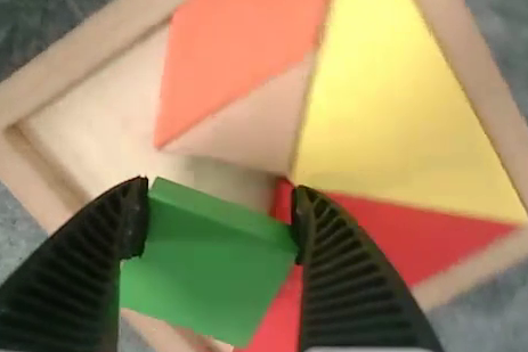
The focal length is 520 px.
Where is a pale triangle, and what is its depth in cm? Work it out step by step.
Position in the image: (253, 132)
Endpoints: (236, 100), (282, 173)
Size in the image = sqrt((282 - 236)^2 + (173 - 100)^2) = 86 px
Real size ≈ 2.4 cm
Depth = focal length * real size / size in the image = 520 * 2.4 / 86 = 14.5 cm
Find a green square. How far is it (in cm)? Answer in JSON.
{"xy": [210, 270], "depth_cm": 12.4}
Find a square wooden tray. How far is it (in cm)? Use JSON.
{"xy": [64, 128], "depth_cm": 13.9}
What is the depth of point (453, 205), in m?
0.14
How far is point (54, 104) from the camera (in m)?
0.14
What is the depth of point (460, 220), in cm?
14.2
